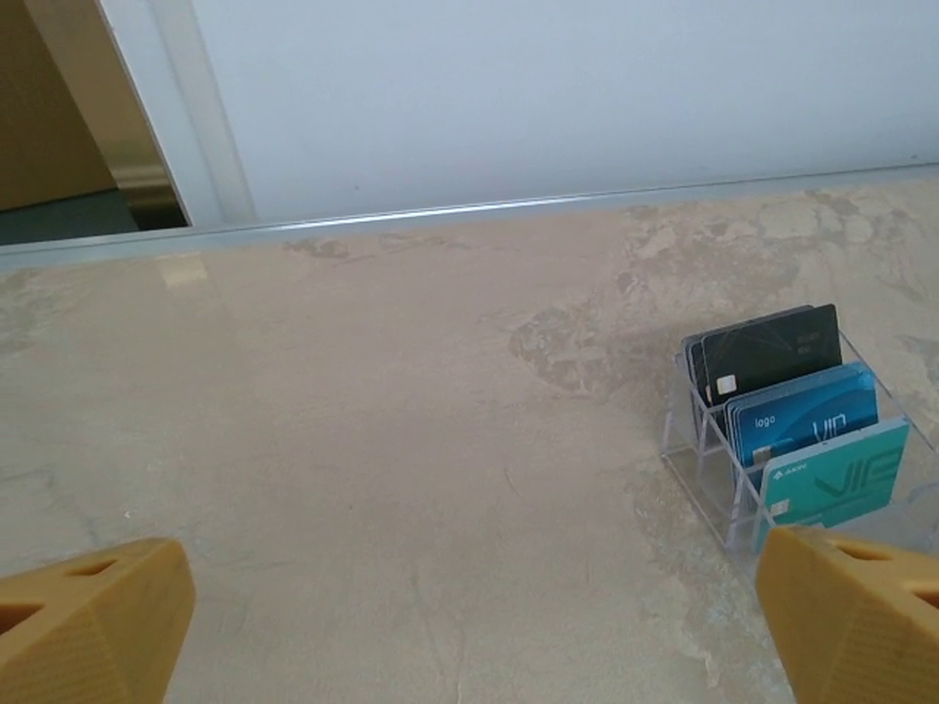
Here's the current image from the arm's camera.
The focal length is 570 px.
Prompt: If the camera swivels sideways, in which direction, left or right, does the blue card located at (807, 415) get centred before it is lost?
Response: right

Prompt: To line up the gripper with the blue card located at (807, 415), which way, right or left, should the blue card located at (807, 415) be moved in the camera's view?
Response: left

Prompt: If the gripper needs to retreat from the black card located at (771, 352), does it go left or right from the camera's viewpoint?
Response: left

